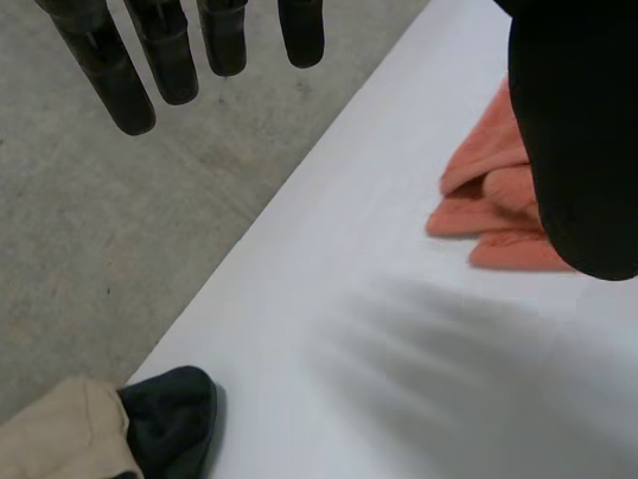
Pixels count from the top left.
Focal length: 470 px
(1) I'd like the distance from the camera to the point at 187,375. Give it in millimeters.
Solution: Approximately 393 mm.
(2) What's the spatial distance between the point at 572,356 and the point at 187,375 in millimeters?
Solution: Approximately 296 mm.
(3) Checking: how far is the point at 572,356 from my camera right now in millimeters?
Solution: Approximately 207 mm.
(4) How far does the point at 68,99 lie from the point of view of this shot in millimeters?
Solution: Approximately 591 mm.
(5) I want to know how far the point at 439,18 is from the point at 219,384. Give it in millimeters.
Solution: Approximately 615 mm.
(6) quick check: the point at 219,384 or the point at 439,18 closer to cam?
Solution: The point at 219,384.
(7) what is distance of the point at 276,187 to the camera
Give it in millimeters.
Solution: Approximately 727 mm.
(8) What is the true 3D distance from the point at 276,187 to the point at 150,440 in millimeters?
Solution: Approximately 454 mm.
